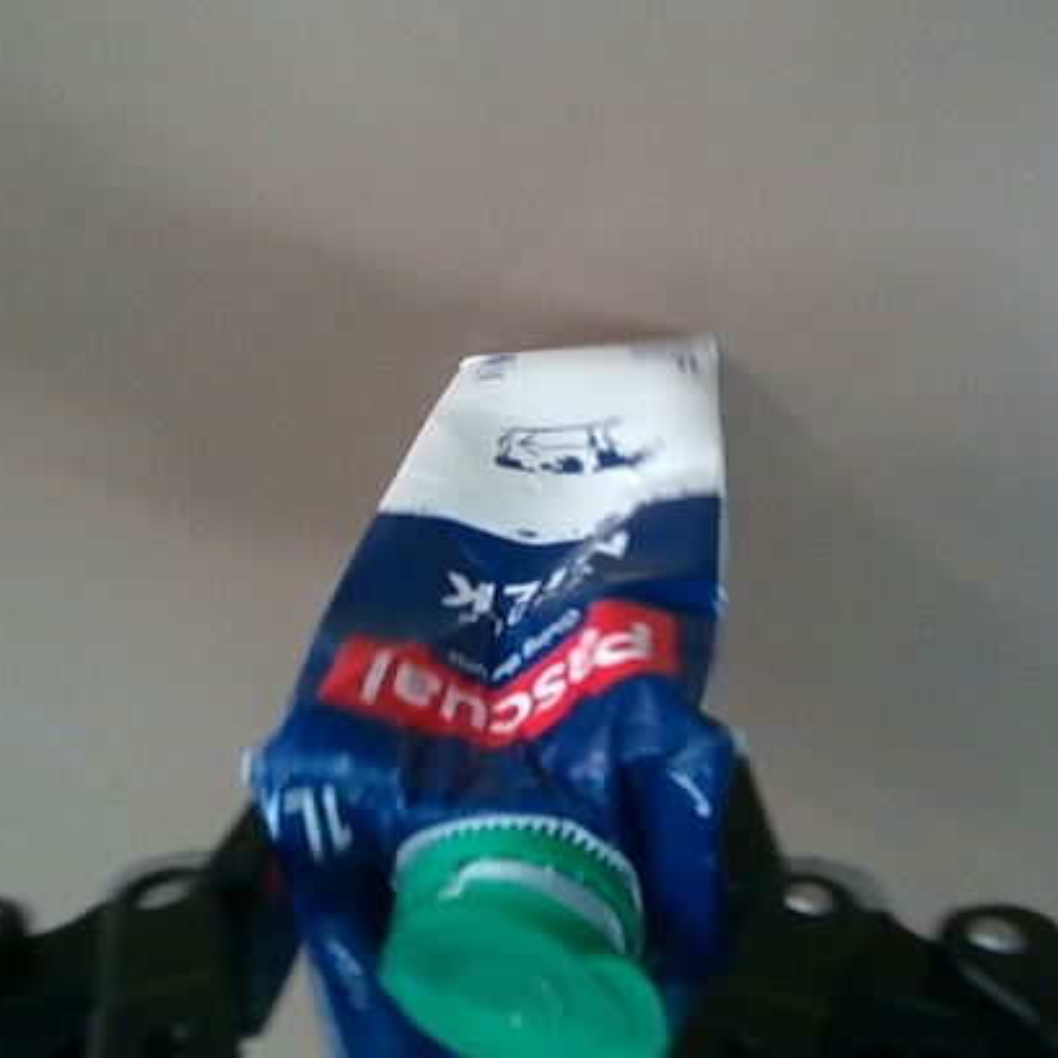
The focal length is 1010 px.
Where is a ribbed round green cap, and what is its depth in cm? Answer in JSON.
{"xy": [525, 971], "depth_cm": 11.8}
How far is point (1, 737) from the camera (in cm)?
35.9
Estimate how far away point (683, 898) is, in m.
0.129
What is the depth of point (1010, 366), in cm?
28.4
